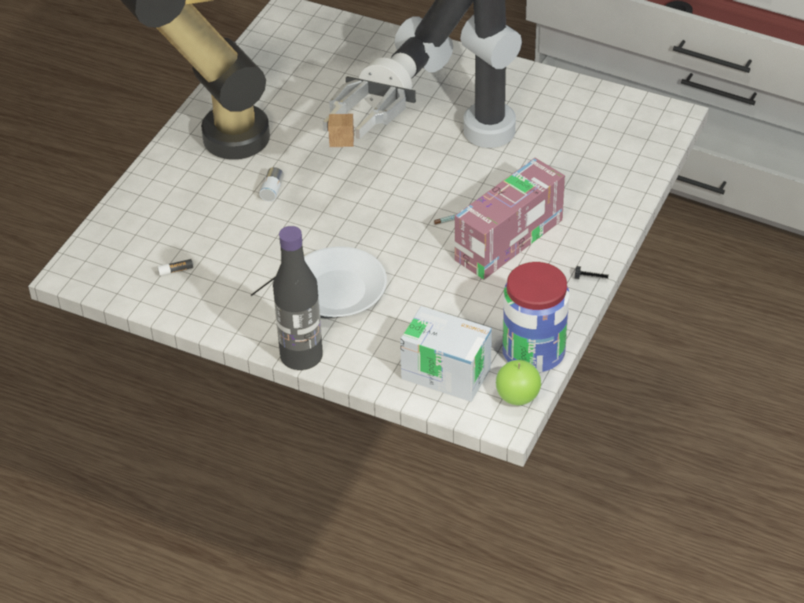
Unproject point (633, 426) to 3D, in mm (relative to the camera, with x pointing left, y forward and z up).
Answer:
(-464, 3613, -251)

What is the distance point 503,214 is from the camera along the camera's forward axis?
8.355 ft

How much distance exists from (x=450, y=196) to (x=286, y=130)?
0.299 m

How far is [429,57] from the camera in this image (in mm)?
2731

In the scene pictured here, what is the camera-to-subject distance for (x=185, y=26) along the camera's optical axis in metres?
2.575

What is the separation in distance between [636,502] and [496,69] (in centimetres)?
112.1

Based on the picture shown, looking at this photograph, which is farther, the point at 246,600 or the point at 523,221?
the point at 246,600

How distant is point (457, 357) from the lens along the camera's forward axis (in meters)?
2.372

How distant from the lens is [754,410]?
11.931ft

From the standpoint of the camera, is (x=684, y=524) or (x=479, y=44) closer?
(x=479, y=44)

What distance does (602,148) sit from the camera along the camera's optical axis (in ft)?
9.114

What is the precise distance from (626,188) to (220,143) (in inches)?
24.46

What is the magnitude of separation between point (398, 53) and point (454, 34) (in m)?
1.853

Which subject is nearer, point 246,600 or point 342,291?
point 342,291

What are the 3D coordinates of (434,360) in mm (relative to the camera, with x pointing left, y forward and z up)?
(-43, 2397, -79)

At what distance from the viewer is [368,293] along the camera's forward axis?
8.401 ft

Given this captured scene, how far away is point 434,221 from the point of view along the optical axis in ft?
8.737
